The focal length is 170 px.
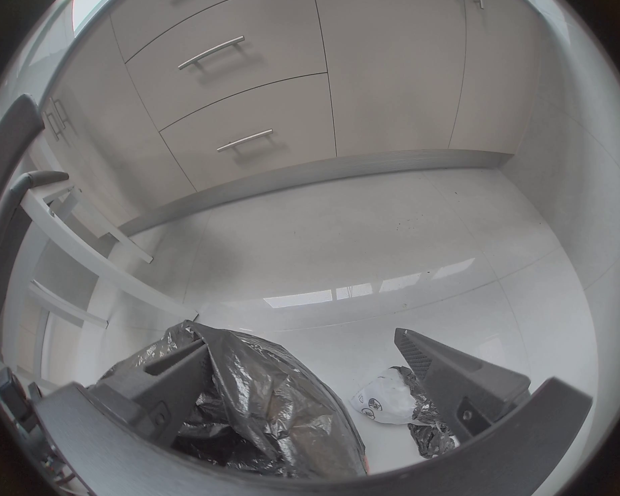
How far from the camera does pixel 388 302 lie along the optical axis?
1.064 feet

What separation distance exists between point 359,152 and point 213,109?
0.400 metres

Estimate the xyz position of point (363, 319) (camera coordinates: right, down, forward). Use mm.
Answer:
(104, 138, 315)

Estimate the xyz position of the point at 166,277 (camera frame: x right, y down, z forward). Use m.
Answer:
(-0.460, 0.096, 0.456)

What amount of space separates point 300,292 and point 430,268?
0.300m

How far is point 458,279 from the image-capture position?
31.5 centimetres

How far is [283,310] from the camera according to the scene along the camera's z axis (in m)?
0.351

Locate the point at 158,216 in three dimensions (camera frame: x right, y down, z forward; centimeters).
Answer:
(-66.4, -13.7, 60.5)

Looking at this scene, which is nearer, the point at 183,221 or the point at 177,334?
the point at 177,334

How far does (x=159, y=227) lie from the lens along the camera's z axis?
2.075ft

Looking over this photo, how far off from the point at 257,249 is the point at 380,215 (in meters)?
0.350

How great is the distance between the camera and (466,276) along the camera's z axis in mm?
314

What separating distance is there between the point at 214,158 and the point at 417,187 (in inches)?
24.88

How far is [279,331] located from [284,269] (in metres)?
0.142

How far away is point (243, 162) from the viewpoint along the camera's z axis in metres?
0.441

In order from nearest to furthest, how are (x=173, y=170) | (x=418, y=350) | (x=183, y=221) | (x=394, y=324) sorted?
(x=418, y=350)
(x=394, y=324)
(x=173, y=170)
(x=183, y=221)

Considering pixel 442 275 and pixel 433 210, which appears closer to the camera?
pixel 442 275

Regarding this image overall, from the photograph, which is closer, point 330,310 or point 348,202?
point 330,310

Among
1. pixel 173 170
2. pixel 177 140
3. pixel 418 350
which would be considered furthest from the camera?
pixel 173 170

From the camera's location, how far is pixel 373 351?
0.909ft

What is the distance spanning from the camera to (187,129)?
13.15 inches

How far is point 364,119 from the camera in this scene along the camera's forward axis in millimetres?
369

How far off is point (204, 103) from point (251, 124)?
0.130m
